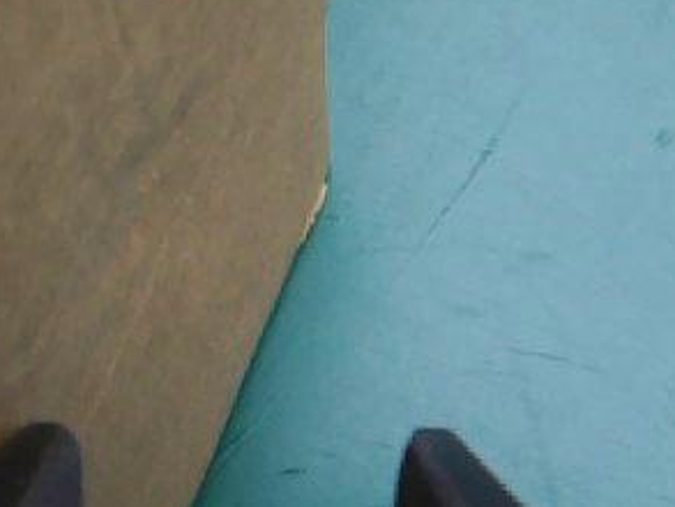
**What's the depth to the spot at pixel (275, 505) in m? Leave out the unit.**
0.234

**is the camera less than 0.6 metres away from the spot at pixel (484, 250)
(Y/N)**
Y

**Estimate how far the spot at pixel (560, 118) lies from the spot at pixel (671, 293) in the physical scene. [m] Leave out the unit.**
0.044

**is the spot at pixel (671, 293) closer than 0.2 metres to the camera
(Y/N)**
N

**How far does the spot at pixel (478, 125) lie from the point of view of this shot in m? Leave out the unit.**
0.254

